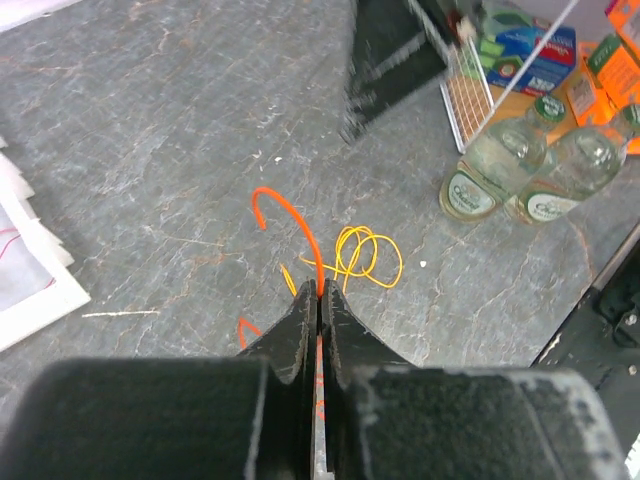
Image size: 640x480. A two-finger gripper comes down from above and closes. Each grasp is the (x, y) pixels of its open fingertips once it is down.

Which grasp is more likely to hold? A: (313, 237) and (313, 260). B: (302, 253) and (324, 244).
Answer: B

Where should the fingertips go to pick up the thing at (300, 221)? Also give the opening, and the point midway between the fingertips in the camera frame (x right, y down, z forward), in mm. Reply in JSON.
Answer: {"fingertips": [[293, 236], [318, 226]], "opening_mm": 29, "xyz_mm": [-22, -10, 422]}

